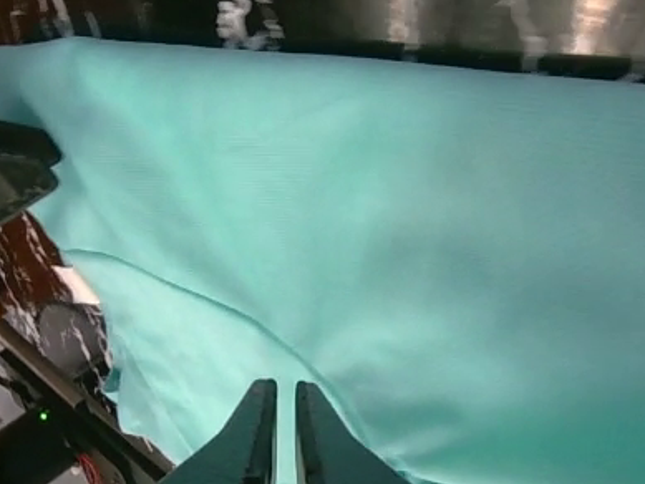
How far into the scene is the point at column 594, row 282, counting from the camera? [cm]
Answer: roughly 13 cm
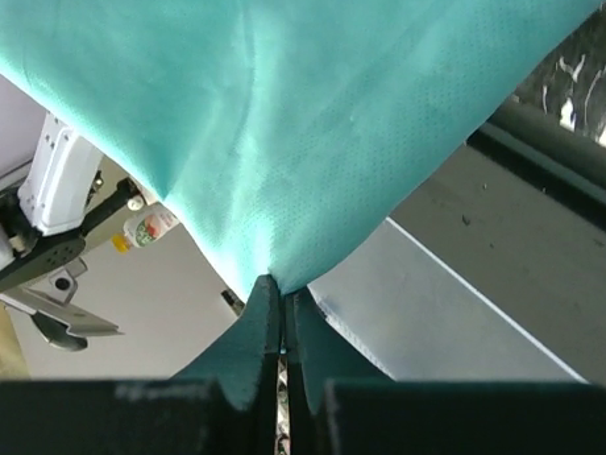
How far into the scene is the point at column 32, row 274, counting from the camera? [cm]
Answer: roughly 60 cm
